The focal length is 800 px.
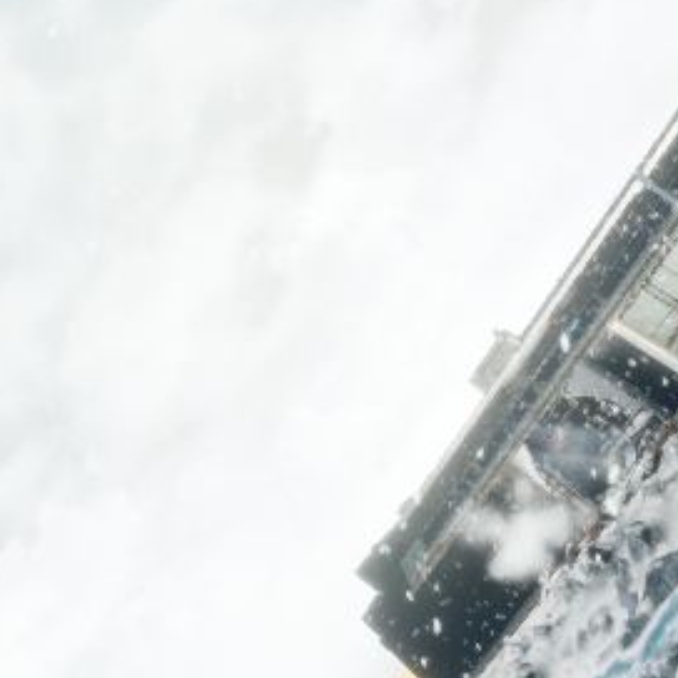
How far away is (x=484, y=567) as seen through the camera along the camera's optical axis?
1145 inches

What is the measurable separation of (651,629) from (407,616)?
39.6 ft

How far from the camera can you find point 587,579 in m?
23.7

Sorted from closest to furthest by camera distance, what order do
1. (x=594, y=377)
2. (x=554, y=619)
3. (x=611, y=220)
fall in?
1. (x=554, y=619)
2. (x=594, y=377)
3. (x=611, y=220)

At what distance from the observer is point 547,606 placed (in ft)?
87.2

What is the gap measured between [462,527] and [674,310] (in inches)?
389

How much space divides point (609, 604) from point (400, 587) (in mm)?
10214

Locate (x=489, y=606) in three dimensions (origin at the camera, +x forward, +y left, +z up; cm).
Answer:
(2934, -461, -828)

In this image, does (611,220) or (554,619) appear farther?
(611,220)

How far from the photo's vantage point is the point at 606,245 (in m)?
27.6

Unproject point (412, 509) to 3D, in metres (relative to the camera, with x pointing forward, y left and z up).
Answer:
(33.21, -2.53, -6.09)

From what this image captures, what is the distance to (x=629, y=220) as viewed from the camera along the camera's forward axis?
27029 millimetres

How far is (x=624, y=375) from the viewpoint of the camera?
85.3 feet

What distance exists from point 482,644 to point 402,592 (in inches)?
119

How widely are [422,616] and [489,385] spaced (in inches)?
348

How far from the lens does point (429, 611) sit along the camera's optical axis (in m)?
30.3

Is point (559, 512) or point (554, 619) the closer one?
point (554, 619)

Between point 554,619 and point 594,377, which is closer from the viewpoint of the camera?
point 554,619

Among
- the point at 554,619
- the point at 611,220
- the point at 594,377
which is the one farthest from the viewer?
the point at 611,220

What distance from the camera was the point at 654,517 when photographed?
22.3 meters

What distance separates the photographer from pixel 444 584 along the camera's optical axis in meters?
29.8

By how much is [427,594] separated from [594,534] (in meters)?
6.92

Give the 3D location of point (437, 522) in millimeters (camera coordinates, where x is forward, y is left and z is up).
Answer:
(37060, -3844, -7256)
